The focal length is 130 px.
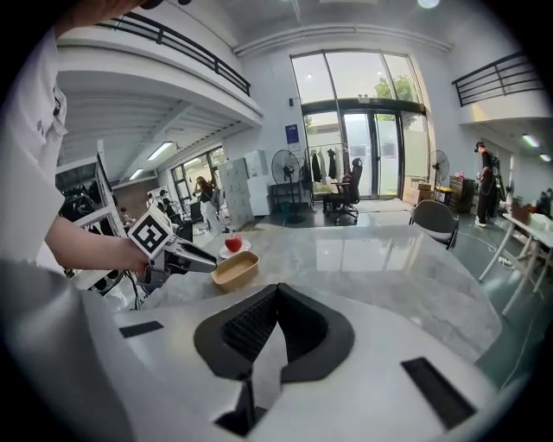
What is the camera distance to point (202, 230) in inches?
160.43

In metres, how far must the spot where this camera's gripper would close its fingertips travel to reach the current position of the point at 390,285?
0.40

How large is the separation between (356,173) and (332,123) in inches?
67.05

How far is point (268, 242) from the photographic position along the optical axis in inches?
25.27

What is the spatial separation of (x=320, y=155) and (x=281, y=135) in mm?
1173

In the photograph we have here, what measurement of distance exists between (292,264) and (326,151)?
3.35 meters

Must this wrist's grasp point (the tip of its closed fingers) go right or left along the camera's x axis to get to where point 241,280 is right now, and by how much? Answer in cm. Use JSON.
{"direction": "left", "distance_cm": 11.0}

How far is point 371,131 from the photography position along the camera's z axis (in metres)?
2.54

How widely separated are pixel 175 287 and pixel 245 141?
3.84m

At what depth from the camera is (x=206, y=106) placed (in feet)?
5.14

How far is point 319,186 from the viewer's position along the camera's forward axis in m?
3.62

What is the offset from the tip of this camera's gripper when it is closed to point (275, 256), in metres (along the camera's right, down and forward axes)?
(-0.002, 0.094, 0.416)

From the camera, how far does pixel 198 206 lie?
3.62 metres

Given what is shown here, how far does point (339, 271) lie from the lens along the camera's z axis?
15.22 inches

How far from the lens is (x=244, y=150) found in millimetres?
3405

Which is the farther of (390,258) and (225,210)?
(225,210)

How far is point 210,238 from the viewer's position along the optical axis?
336.1 centimetres

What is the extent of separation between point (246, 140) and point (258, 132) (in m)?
0.41

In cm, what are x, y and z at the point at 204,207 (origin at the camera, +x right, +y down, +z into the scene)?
(-181.7, -33.0, 300.1)

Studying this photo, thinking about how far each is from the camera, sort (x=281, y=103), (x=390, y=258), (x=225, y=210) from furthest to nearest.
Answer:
(x=225, y=210) > (x=281, y=103) > (x=390, y=258)

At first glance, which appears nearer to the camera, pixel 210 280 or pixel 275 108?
pixel 210 280

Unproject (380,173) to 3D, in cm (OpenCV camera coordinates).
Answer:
(277.9, -128.8, 286.2)

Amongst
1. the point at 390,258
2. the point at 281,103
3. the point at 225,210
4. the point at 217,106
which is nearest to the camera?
the point at 390,258

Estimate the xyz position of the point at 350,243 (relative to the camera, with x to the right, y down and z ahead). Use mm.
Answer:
(311, 95, 510)

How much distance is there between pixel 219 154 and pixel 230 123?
1.14m

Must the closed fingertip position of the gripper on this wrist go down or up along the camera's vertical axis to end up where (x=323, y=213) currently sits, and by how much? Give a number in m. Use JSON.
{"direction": "up", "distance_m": 0.220}
